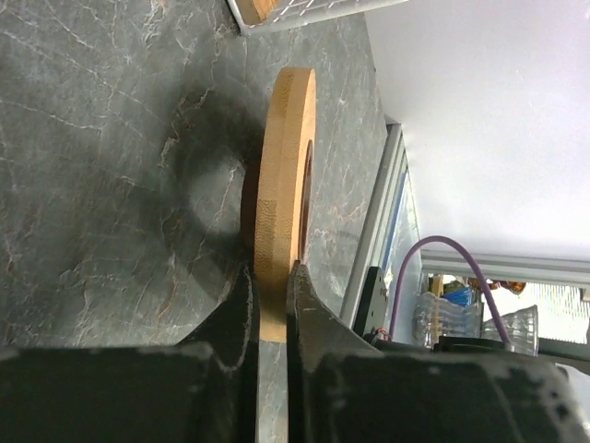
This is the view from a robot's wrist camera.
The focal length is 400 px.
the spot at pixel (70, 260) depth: 113 mm
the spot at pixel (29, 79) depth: 100 mm
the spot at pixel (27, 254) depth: 102 mm
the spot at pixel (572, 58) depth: 407 mm
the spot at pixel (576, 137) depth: 474 mm
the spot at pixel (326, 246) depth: 303 mm
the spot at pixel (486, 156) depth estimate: 532 mm
